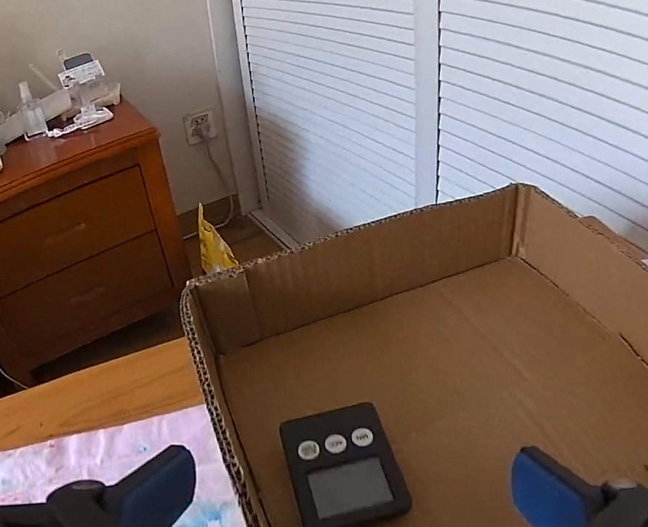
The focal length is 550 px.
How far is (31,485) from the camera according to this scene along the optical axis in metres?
0.283

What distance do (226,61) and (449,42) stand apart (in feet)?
2.793

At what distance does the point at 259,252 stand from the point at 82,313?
0.547 metres

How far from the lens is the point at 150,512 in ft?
0.357

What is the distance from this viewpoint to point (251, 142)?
59.20 inches

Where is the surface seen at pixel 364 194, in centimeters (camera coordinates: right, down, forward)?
(8.0, -13.8, 107.4)

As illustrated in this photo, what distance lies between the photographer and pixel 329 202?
4.059ft

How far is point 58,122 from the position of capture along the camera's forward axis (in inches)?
42.42

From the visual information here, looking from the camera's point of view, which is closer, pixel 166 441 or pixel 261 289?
pixel 166 441

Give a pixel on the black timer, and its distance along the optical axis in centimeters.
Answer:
(344, 469), 25.0 centimeters

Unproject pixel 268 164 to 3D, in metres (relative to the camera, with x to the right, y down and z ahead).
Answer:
(-0.153, -0.272, 1.479)

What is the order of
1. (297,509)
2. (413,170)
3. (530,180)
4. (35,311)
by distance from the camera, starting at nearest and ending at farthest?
1. (297,509)
2. (530,180)
3. (413,170)
4. (35,311)

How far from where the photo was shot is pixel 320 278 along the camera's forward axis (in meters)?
0.351

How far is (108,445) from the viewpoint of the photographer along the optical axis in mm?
306

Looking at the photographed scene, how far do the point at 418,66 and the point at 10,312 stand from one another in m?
0.879

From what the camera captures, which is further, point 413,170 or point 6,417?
point 413,170

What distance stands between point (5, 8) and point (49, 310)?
0.714 m

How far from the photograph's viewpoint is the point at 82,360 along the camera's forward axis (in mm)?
1151
